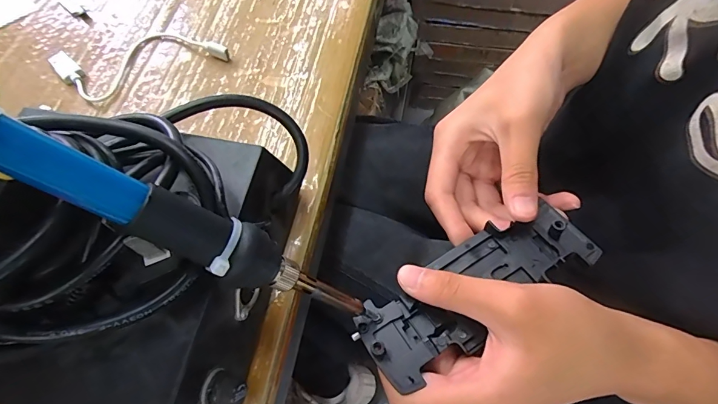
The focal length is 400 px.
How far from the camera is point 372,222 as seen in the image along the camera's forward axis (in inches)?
15.81

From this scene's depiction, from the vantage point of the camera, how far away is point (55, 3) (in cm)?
30.5

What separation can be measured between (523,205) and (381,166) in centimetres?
22.2

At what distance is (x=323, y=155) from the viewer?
24.4cm

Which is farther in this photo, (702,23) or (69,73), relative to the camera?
(69,73)

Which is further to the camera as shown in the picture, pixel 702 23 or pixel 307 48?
pixel 307 48

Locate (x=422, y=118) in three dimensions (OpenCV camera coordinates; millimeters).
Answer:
(194, -255, 1231)

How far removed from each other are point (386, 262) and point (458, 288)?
0.196 metres

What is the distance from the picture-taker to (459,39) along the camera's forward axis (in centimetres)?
101.0

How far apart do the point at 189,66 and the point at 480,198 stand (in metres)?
0.213

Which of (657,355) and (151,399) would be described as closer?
(151,399)

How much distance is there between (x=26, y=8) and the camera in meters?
0.313

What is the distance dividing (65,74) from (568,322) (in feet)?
1.090

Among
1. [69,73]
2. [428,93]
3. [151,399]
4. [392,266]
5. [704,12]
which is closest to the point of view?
[151,399]

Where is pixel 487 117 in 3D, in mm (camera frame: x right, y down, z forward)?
(72, -47, 225)

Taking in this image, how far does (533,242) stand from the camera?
0.213 meters

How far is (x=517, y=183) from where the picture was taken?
0.211 meters

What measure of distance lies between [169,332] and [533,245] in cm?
17.6

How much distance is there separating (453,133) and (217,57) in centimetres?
16.8

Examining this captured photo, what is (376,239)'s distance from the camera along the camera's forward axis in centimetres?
38.5

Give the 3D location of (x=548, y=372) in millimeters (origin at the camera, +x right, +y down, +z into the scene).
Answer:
(79, 71, 167)

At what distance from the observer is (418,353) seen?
187 mm

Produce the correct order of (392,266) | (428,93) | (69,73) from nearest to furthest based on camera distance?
(69,73) < (392,266) < (428,93)
